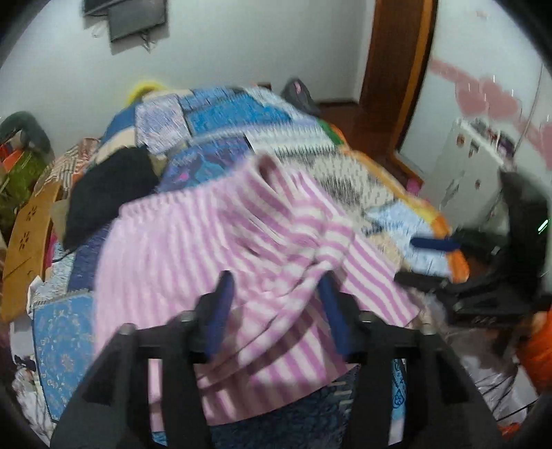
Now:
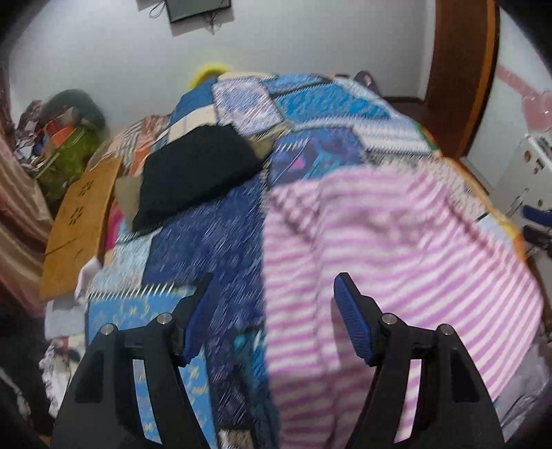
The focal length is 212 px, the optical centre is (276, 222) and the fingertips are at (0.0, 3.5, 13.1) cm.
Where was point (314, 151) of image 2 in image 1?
[199, 163]
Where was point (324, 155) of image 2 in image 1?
[206, 166]
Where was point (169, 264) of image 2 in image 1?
[85, 273]
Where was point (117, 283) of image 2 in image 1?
[51, 293]
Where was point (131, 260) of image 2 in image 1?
[61, 273]
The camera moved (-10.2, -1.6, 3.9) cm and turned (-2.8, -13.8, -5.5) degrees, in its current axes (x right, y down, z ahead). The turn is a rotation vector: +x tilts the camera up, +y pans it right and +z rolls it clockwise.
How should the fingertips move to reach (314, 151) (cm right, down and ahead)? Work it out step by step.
In image 1: (199, 163)
Lens distortion: too large to triangulate
Depth ≈ 33.4 cm
Right of the camera ≈ 6.4 cm
Down from the camera ≈ -11.8 cm
From the fingertips = (right, down, depth) - fingertips = (6.4, -11.8, 33.4) - (0.0, 3.5, 13.1) = (6.4, -15.3, 20.3) cm
Would the fingertips close on that exact spot? no
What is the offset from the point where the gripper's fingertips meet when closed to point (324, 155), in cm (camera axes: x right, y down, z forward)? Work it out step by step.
In image 1: (206, 166)
Lens distortion: too large to triangulate
Depth ≈ 32.7 cm
Right of the camera ≈ 7.9 cm
Down from the camera ≈ -10.9 cm
From the fingertips = (right, down, depth) - fingertips = (7.9, -10.9, 32.7) - (0.0, 3.5, 13.1) = (7.9, -14.4, 19.6) cm
Would the fingertips close on that exact spot? no
